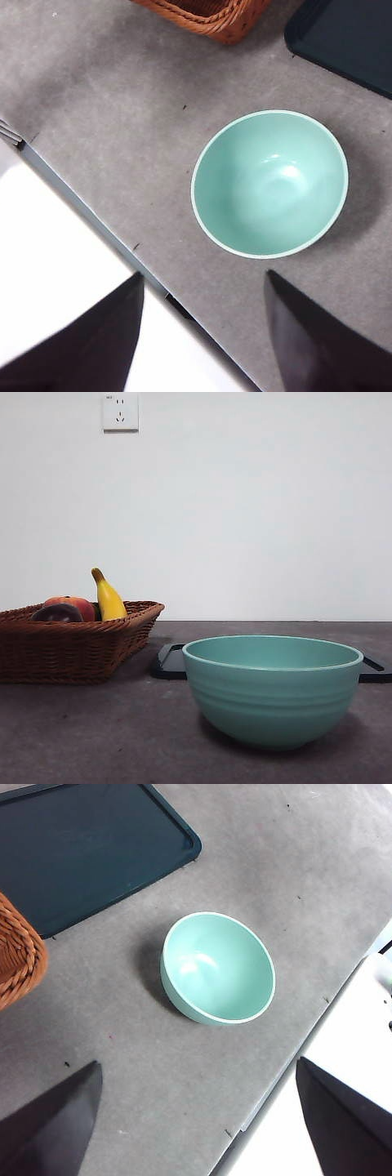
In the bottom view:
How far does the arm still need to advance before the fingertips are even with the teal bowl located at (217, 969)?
29.2 cm
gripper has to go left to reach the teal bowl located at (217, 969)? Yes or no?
no
